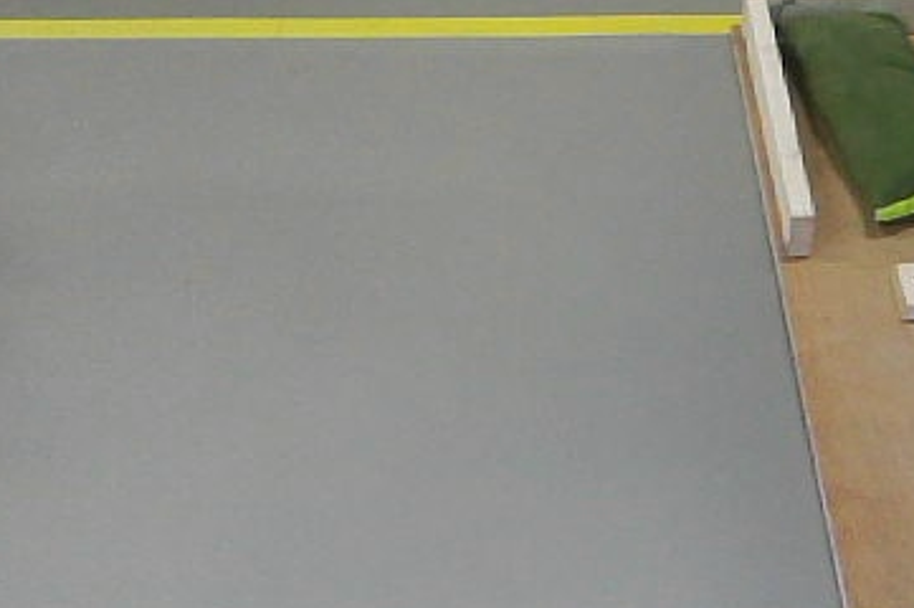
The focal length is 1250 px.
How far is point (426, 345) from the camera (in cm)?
168.8
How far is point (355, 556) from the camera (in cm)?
148.1
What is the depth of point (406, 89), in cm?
201.4
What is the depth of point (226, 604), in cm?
144.9
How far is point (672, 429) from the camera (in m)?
1.60
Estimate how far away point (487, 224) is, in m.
1.84
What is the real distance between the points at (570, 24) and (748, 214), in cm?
54.3
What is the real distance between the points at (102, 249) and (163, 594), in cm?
62.6
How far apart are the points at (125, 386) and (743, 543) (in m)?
0.83
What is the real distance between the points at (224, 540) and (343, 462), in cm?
17.2
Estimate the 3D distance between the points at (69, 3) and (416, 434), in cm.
125.6
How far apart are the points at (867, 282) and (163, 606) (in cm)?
99.9
